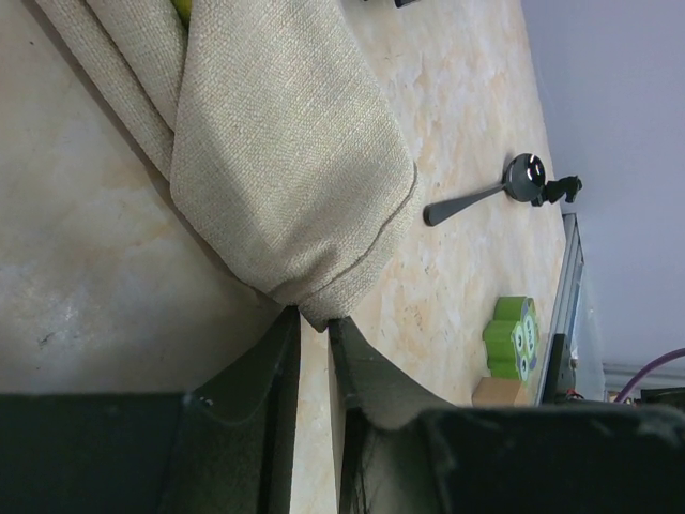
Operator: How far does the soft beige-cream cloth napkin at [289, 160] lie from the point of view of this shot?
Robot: 0.125 m
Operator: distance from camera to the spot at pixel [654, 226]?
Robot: 0.609 m
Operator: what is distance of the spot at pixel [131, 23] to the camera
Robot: 0.094 m
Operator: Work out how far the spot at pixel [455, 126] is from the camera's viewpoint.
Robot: 0.292 m
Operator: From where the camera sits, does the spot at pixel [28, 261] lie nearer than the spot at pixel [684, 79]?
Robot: yes
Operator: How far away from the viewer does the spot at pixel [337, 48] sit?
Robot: 0.136 m
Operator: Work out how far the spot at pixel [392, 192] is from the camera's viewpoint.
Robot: 0.146 m
